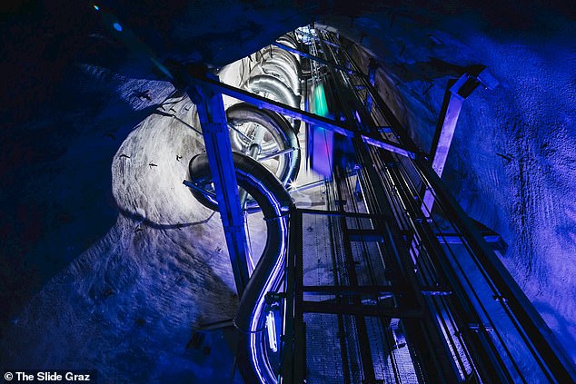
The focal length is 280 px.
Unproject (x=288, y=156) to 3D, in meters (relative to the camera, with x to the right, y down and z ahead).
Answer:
(0.01, -0.90, 7.08)

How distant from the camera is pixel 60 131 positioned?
2732mm

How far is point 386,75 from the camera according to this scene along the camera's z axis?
5215 mm

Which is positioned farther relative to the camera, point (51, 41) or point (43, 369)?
point (43, 369)

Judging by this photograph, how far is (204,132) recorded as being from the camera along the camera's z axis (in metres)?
3.55

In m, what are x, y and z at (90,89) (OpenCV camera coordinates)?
(-1.85, -0.96, 2.62)

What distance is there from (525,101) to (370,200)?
175 centimetres

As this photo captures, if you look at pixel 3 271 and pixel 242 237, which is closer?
pixel 3 271

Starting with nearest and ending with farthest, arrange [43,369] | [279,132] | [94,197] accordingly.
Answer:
[43,369] → [94,197] → [279,132]

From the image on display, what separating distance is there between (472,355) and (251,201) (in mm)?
5879

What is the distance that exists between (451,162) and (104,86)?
427 centimetres

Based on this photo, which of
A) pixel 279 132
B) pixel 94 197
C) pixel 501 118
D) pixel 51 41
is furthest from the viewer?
pixel 279 132

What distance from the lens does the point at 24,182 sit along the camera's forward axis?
283 centimetres

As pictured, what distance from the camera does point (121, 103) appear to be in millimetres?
3068

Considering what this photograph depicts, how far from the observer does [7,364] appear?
298cm

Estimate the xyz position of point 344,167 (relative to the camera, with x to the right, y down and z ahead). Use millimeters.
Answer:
(1425, -616, 6996)

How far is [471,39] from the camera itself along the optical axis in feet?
8.10

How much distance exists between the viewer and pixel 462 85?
284 centimetres

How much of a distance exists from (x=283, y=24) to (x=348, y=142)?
165 inches

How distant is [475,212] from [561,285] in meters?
1.12

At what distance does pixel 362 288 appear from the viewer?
233 cm

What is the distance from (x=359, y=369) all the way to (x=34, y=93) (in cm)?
499

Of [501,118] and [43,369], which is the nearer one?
[501,118]
